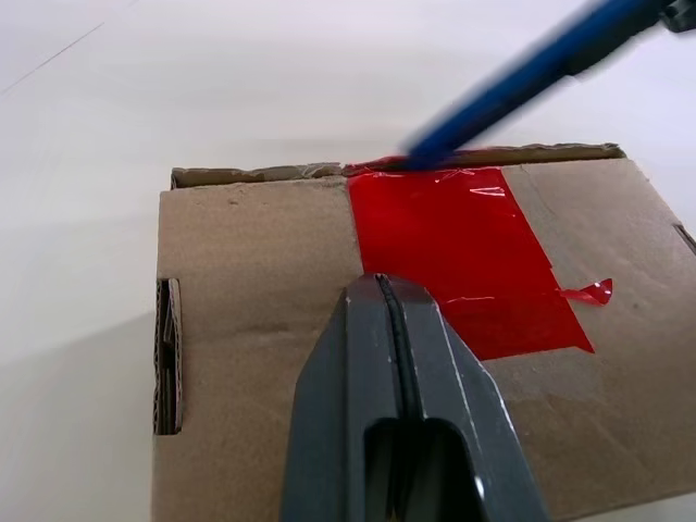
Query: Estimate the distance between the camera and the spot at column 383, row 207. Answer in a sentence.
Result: The depth of the spot at column 383, row 207 is 11.9 cm.
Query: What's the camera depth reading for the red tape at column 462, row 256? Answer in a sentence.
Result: The range from the camera to the red tape at column 462, row 256 is 11.5 cm.
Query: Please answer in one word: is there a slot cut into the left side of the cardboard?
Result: Yes
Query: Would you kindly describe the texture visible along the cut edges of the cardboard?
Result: Corrugated, with wavy layers
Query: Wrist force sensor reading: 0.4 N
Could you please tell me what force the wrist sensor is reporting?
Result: 0.4 N
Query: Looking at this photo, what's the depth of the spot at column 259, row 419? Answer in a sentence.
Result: Looking through the camera, the spot at column 259, row 419 is about 8.5 cm away.
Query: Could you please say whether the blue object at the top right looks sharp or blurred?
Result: The blue object looks blurred.
